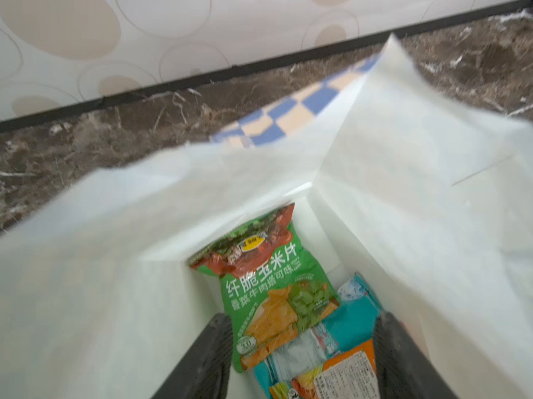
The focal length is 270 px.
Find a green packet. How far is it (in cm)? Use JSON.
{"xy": [279, 295], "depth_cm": 29.2}
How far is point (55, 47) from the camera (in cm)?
32.1
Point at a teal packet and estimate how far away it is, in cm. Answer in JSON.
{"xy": [346, 327], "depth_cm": 29.4}
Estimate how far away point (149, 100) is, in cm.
38.2
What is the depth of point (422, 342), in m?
0.261
